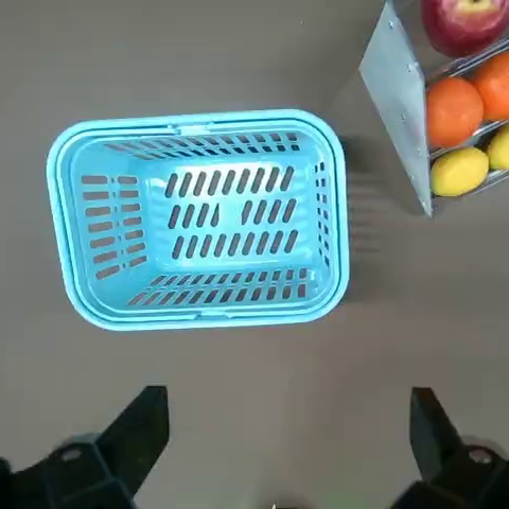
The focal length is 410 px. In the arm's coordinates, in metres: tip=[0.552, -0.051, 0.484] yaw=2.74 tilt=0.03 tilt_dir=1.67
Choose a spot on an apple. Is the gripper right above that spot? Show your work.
Apple: at (461, 27)
Spot straight below the gripper: (308, 245)
Offset right in the picture ≈ 0.135 m
Offset up in the picture ≈ 0.216 m
Picture right, in the arm's axes = (cos(yaw), sin(yaw)) = (cos(2.74), sin(2.74)) = (-0.920, 0.391)
Picture up, in the arm's axes = (-sin(yaw), cos(yaw)) = (-0.391, -0.920)
Move = offset right × picture right + offset up × picture up = 0.135 × (-0.920, 0.391) + 0.216 × (-0.391, -0.920) = (-0.209, -0.146) m
Goal = tip + move = (0.552, -0.051) + (-0.209, -0.146) = (0.343, -0.197) m
Distance to move = √((-0.209)² + (-0.146)²) = 0.255 m
Lined up (within 0.02 m)? 0.255 ≥ 0.02, so no
